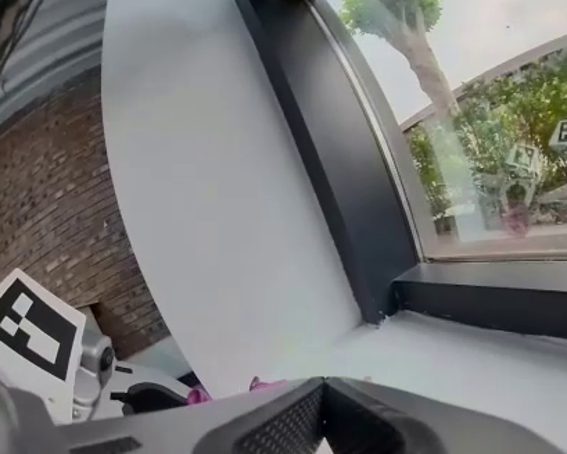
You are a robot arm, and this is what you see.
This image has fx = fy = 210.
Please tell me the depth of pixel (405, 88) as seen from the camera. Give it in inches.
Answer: 10.6
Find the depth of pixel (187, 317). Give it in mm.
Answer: 243
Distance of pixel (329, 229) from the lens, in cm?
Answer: 30.7
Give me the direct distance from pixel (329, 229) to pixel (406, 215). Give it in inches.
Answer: 5.1
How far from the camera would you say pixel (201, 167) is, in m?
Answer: 0.282
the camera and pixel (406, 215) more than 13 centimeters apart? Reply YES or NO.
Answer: YES
